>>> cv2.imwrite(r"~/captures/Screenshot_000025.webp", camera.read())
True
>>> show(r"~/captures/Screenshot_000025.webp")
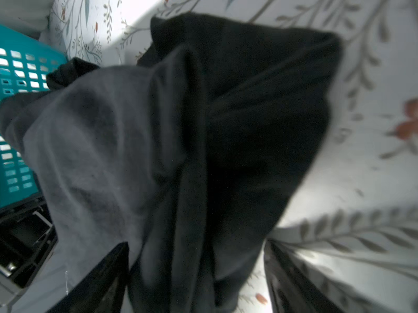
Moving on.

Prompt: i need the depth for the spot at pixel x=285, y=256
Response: 3.2 inches.

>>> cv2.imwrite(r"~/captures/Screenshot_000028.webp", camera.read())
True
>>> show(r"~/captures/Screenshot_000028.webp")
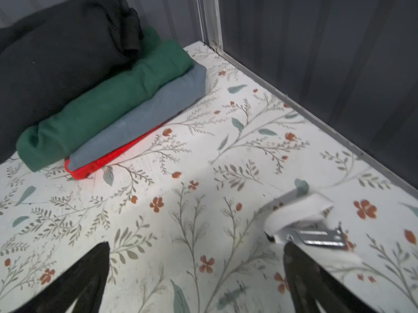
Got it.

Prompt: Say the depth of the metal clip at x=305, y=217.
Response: 5.7 inches.

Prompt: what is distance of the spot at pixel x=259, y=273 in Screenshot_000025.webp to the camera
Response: 4.1 inches.

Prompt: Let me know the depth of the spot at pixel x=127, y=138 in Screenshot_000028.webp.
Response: 8.8 inches.

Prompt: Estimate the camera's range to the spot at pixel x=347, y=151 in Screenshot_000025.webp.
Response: 2.8 inches.

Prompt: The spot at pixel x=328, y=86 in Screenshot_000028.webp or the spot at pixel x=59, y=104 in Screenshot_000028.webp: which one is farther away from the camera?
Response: The spot at pixel x=328, y=86 in Screenshot_000028.webp.

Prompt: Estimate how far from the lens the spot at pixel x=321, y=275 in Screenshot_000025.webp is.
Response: 3.3 inches.

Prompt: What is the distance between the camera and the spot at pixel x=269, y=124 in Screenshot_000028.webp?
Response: 9.2 inches.

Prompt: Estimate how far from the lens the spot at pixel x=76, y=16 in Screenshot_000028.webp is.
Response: 6.0 inches.

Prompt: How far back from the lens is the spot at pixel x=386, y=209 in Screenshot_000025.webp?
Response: 2.6 inches.

